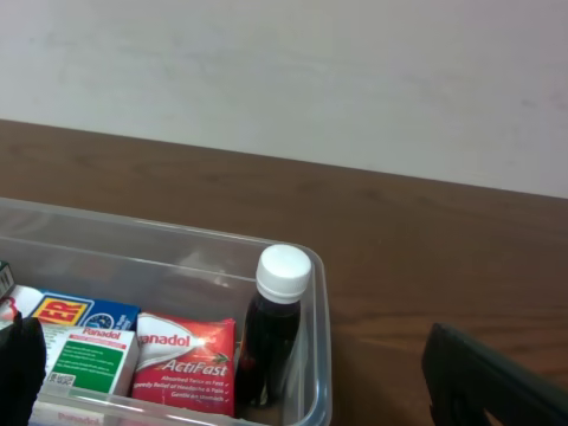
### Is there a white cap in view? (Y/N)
Y

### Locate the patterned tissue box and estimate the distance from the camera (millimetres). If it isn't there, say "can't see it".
can't see it

